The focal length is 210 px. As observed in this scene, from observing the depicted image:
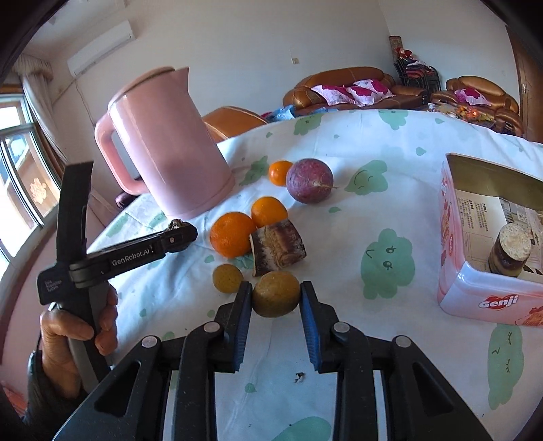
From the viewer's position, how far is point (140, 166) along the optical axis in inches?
10.28

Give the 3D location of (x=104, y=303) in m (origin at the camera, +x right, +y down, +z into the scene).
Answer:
(-0.152, 0.062, 0.133)

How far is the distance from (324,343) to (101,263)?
0.494ft

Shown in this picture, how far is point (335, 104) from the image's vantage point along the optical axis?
180.0 centimetres

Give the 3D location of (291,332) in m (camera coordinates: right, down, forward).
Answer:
(0.012, 0.068, 0.132)

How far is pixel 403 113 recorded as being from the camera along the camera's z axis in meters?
0.211

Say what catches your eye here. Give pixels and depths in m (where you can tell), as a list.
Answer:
- small yellow-brown round fruit [276,299]: 0.107 m
- pink tin [451,288]
- purple passion fruit [309,180]: 0.204 m

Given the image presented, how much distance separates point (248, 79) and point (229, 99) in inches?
13.85

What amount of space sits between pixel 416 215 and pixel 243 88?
255.0 cm

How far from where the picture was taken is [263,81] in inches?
80.49

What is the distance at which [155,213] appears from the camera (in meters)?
0.371

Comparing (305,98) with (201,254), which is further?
(305,98)

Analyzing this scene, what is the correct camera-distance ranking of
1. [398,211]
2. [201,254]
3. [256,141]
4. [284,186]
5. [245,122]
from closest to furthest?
1. [398,211]
2. [201,254]
3. [284,186]
4. [256,141]
5. [245,122]

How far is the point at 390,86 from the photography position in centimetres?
222.7

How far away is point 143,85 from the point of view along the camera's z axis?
17.9 cm

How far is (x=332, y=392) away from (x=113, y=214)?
7.828 feet

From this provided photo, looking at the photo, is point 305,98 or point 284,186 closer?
point 284,186

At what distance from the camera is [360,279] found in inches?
5.66
